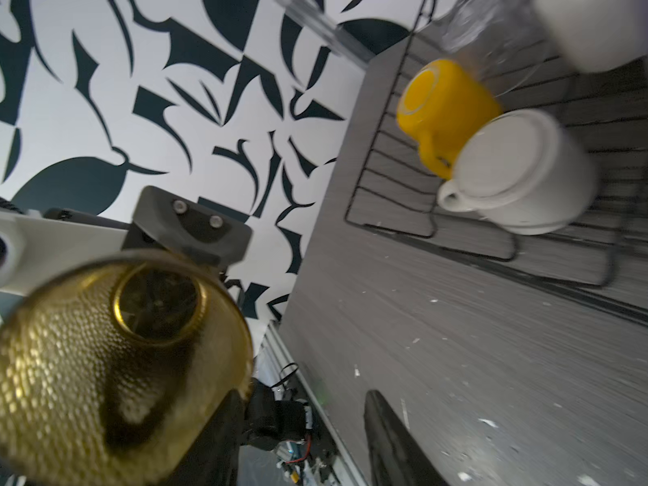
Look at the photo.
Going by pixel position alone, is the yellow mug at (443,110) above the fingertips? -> Yes
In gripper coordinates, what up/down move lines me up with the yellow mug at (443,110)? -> Up 7.9cm
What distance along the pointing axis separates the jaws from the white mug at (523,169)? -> Approx. 15.0cm
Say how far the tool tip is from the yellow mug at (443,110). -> Approx. 30.3cm
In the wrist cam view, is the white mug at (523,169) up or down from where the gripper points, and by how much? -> Up 4.4cm
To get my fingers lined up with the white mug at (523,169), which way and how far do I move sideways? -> Right 16.4cm
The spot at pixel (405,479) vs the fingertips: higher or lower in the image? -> Lower
